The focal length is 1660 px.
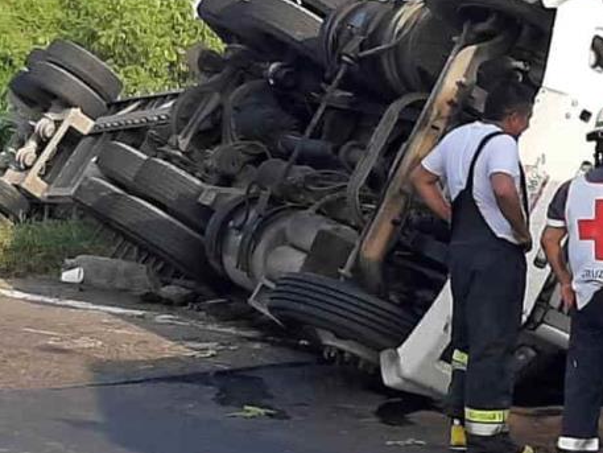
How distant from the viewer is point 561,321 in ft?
23.9

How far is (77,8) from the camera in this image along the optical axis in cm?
2312

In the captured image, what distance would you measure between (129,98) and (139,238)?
2693mm

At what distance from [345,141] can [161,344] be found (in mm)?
1575

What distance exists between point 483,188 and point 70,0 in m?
17.4

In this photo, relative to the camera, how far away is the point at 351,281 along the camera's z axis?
7914 mm

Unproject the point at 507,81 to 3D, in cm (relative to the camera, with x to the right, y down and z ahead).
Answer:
(91, -64, 732)

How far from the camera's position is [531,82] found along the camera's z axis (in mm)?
7749

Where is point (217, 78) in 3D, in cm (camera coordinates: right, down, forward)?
(-57, -100, 1119)

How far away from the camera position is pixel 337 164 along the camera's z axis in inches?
366

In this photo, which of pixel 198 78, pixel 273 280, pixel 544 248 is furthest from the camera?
pixel 198 78

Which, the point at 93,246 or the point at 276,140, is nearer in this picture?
the point at 276,140

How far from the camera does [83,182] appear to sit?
37.0ft

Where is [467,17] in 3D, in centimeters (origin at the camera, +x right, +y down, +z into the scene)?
(80, -101, 799)

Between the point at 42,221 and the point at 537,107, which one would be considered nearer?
the point at 537,107

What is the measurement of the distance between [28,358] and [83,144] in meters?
4.35

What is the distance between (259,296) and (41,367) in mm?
1235

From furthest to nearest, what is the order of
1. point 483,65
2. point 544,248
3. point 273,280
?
point 273,280
point 483,65
point 544,248

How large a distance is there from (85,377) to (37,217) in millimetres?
5172

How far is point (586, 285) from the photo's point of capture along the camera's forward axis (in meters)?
6.26

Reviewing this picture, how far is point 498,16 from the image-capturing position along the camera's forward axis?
25.6 ft

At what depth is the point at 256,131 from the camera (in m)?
10.3

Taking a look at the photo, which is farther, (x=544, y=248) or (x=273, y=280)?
(x=273, y=280)
